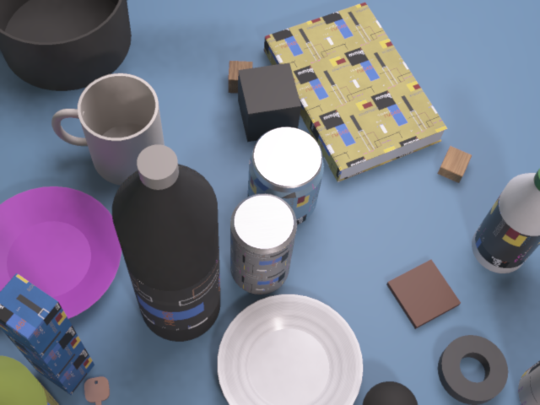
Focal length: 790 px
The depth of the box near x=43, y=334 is 0.66 m.
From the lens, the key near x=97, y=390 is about 0.81 m away.
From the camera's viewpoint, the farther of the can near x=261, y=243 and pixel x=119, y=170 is pixel x=119, y=170.
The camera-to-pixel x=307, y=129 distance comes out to 0.97 m.
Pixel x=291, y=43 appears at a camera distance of 0.99 m.
